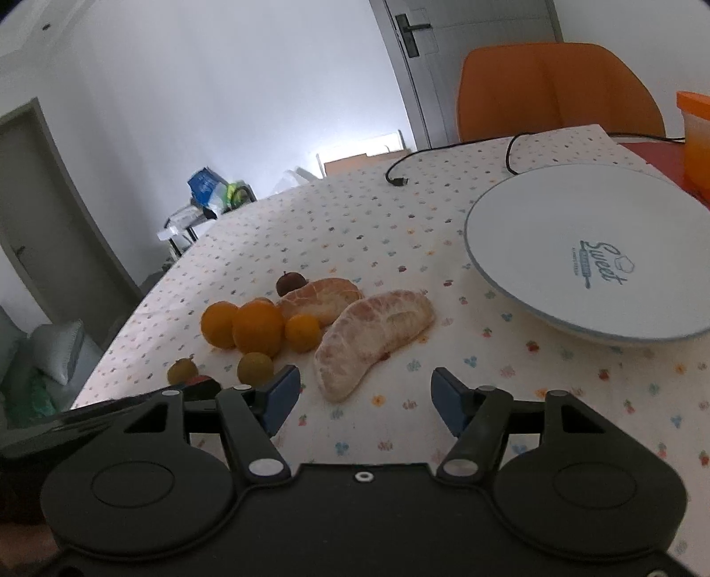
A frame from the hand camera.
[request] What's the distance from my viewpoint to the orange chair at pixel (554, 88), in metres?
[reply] 0.522 metres or so.
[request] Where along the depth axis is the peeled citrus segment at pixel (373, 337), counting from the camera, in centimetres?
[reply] Estimated at 20.2 centimetres.
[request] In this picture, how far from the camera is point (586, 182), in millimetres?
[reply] 233 millimetres.
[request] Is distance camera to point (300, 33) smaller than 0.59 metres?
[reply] no
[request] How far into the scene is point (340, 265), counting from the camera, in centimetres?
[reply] About 29.8 centimetres from the camera.
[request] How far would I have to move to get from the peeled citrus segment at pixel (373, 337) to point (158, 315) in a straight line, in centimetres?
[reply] Close to 30.2 centimetres.
